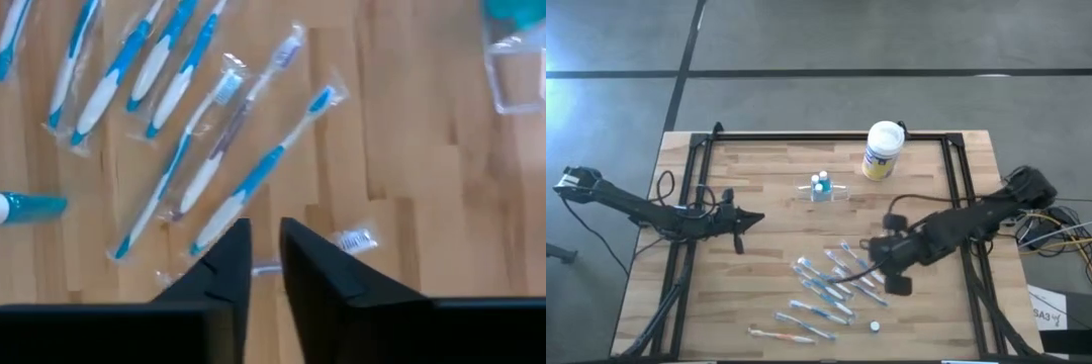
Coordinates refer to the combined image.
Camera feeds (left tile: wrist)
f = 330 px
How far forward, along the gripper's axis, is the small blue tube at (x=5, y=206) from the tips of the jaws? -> 3.5 inches.
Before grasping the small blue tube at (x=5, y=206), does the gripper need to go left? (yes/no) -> yes
